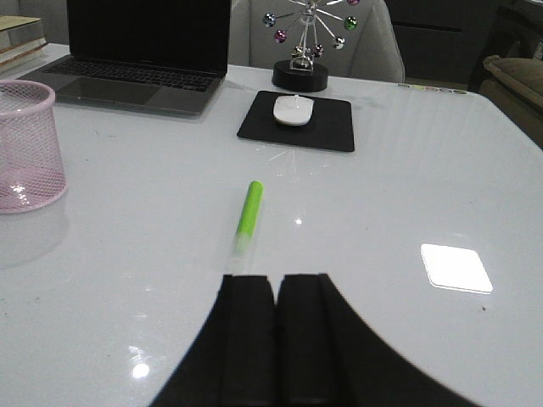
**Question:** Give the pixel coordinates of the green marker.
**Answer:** (250, 213)

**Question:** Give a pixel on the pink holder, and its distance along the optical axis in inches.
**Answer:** (25, 147), 14.5 inches

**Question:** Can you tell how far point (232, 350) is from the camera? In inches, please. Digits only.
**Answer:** 3.3

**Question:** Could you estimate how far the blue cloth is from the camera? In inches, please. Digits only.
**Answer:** Can't see any blue cloth

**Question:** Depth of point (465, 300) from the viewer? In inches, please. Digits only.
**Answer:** 13.6

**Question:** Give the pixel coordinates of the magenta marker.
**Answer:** No magenta marker in view

